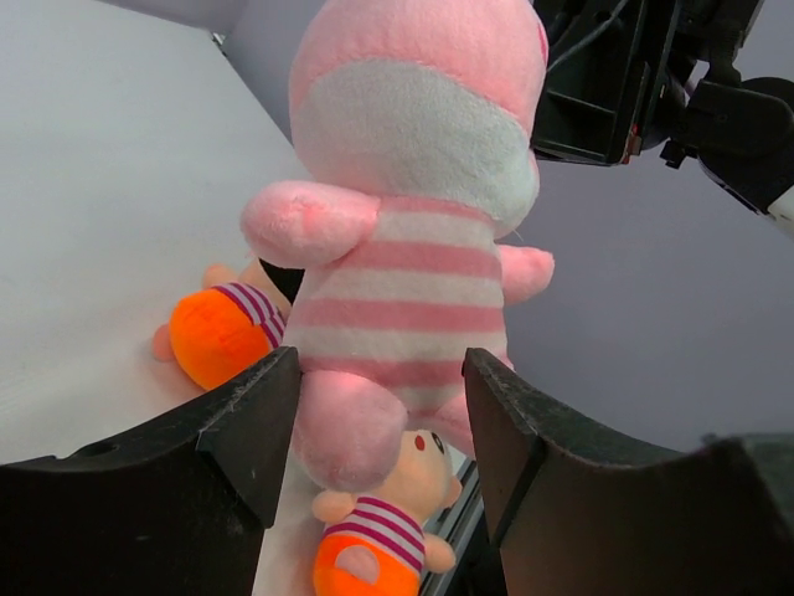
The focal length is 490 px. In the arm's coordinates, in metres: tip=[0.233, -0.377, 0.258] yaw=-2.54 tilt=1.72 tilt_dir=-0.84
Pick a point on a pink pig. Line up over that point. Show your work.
Pink pig: at (414, 93)
Going straight down, the gripper lands at: (381, 357)
Gap right in the picture ≈ -0.035 m (as if seen from straight overhead; perspective puts the point's pixel right of the landing spot)
Gap up in the picture ≈ 0.045 m
Picture right, in the arm's axes = (cos(yaw), sin(yaw)) = (cos(-2.54), sin(-2.54)) = (-0.824, -0.566)
Picture up, in the arm's axes = (-sin(yaw), cos(yaw)) = (0.566, -0.824)
Move = gap right · picture right + gap up · picture up = -0.035 · (-0.824, -0.566) + 0.045 · (0.566, -0.824) = (0.054, -0.017) m
Goal = tip + move = (0.233, -0.377) + (0.054, -0.017) = (0.287, -0.394) m
Length of the move = √(0.054² + (-0.017)²) = 0.057 m
Lined up already (within 0.02 m)? 0.057 ≥ 0.02, so no
